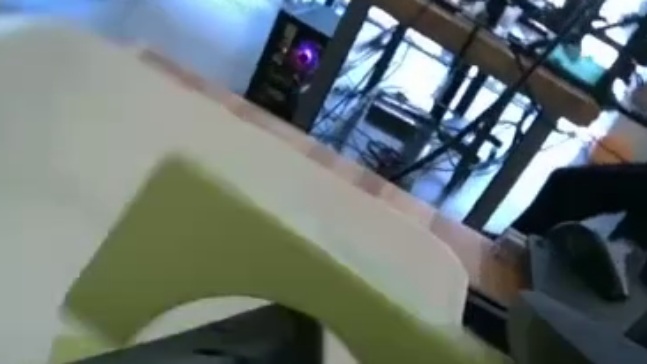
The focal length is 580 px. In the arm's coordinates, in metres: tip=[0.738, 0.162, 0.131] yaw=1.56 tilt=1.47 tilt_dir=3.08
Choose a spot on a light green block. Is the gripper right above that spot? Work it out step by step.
Light green block: pixel (317, 288)
Where the gripper would land: below the image
Error right in the image ≈ -0.023 m
Error up in the image ≈ -0.011 m (measured parallel to the ground, though from here the point appears above the landing spot)
Image right, in the arm's axes = (cos(yaw), sin(yaw)) = (cos(1.56), sin(1.56)) = (0.011, 1.000)
Image up, in the arm's axes = (-sin(yaw), cos(yaw)) = (-1.000, 0.011)
Move = error right × image right + error up × image up = -0.023 × (0.011, 1.000) + (-0.011) × (-1.000, 0.011) = (0.011, -0.023) m
New position = tip + move = (0.738, 0.162) + (0.011, -0.023) = (0.749, 0.139) m
Length of the move = √(0.011² + (-0.023)²) = 0.025 m
Lined up (within 0.02 m)? 0.025 ≥ 0.02, so no
